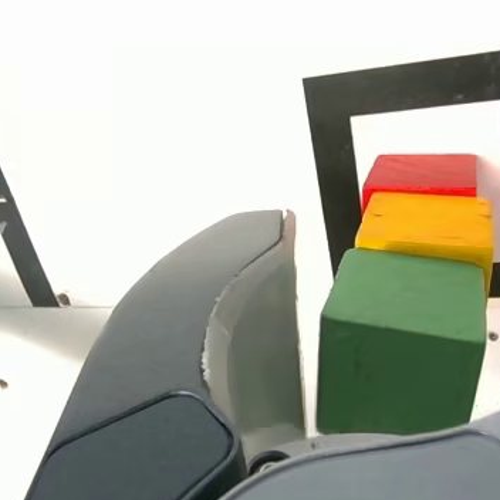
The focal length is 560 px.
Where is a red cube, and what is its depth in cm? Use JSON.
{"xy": [428, 175], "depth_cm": 20.6}
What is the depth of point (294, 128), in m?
0.240
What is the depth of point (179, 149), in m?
0.260
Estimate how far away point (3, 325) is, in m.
0.352
